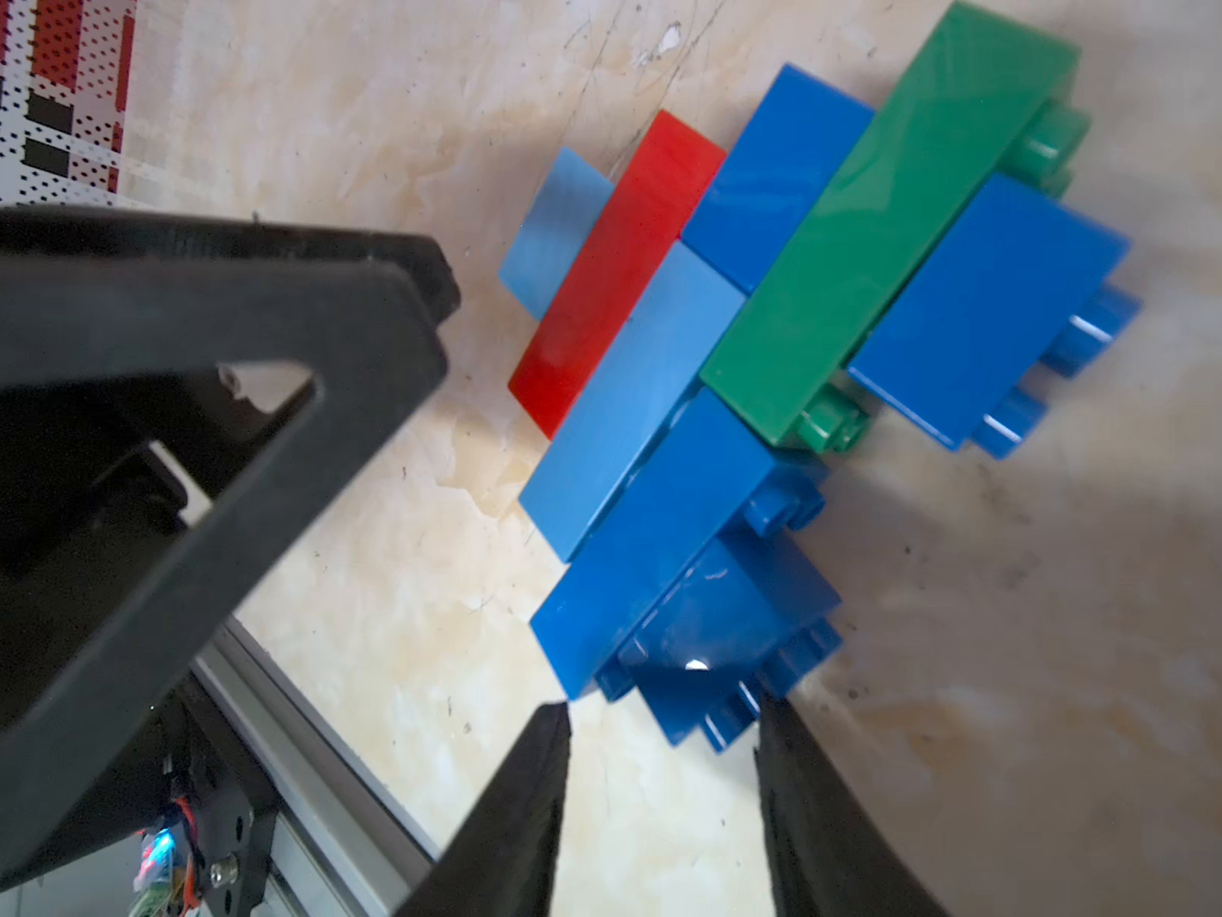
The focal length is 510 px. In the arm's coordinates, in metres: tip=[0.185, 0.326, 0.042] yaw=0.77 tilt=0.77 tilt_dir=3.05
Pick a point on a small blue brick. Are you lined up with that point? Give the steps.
Small blue brick: pixel (719, 628)
Where the gripper would land if it went straight down: (665, 739)
Offset right in the image ≈ 0.010 m
Offset up in the image ≈ 0.021 m
Image right, in the arm's axes = (cos(yaw), sin(yaw)) = (cos(0.77), sin(0.77)) = (0.718, 0.696)
Image up, in the arm's axes = (-sin(yaw), cos(yaw)) = (-0.696, 0.718)
Move = offset right × image right + offset up × image up = 0.010 × (0.718, 0.696) + 0.021 × (-0.696, 0.718) = (-0.007, 0.022) m
New position = tip + move = (0.185, 0.326) + (-0.007, 0.022) = (0.178, 0.348) m
Length of the move = √((-0.007)² + 0.022²) = 0.023 m
Lined up (within 0.02 m)? 0.023 ≥ 0.02, so no
